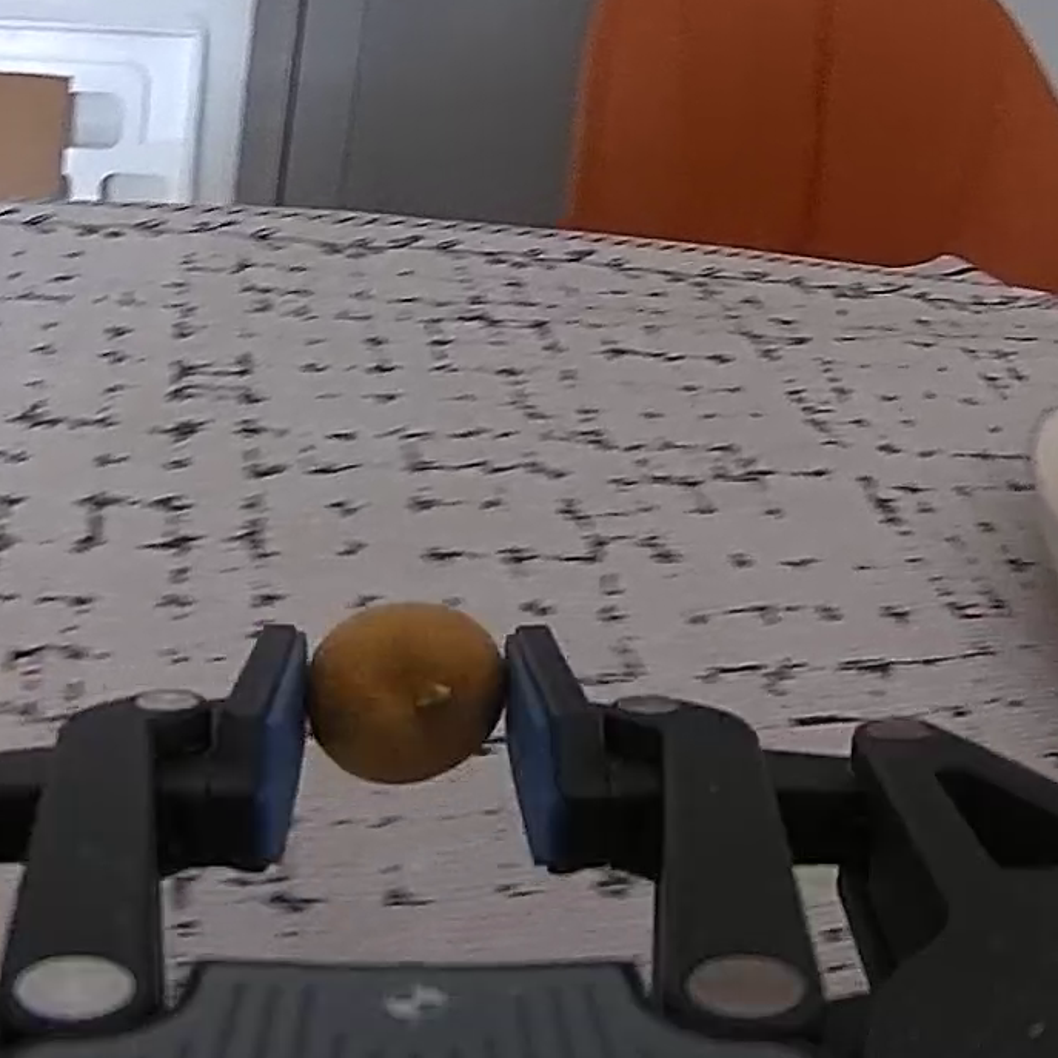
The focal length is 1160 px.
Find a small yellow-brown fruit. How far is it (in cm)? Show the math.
Position in the image: (410, 684)
Endpoints: (406, 604), (406, 783)
Span in the image = 783 - 604 = 179 px
Real span: about 2.2 cm
Depth = focal length * real span / span in the image = 1160 * 2.2 / 179 = 14.3 cm
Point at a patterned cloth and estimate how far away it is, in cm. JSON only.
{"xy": [8, 468], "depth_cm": 30.4}
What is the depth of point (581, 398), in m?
0.39
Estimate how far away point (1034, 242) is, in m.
0.81
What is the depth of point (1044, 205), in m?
0.81
